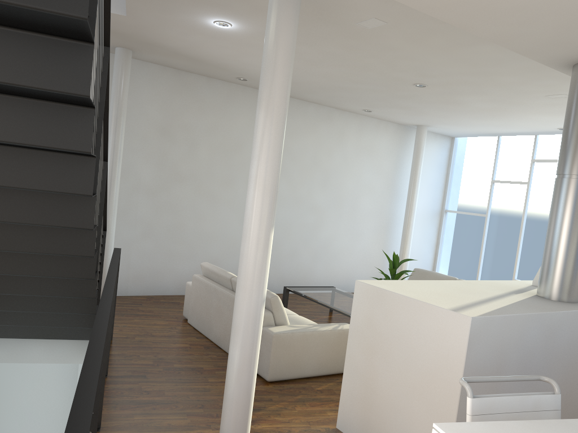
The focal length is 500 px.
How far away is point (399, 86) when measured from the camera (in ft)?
15.7

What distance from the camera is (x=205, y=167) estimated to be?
5.52 meters

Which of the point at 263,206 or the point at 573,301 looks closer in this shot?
the point at 263,206

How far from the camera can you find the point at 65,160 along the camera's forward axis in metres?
2.00

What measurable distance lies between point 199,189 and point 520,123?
3823mm

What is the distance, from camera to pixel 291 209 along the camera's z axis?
6.21m

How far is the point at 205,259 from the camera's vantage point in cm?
566

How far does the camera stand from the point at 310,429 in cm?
274

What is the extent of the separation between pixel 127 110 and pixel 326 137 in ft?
8.20

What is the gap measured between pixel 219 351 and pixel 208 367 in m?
0.37

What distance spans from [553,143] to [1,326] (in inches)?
251

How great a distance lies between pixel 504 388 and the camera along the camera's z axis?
2.34 m

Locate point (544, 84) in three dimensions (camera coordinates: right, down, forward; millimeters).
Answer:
(2092, -1192, 4099)

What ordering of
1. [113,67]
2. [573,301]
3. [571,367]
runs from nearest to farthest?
[571,367] → [573,301] → [113,67]

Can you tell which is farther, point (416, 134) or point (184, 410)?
point (416, 134)

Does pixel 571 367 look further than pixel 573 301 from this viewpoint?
No

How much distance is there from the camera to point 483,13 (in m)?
2.31

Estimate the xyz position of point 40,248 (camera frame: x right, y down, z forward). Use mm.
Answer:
(-1219, 92, 2459)

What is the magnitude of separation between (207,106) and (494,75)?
9.55 ft

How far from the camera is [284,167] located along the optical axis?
6.07 metres

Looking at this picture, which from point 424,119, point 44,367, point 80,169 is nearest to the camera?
point 80,169

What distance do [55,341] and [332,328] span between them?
216cm

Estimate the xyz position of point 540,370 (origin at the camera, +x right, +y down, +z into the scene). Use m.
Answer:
(1.25, 0.70, 2.50)
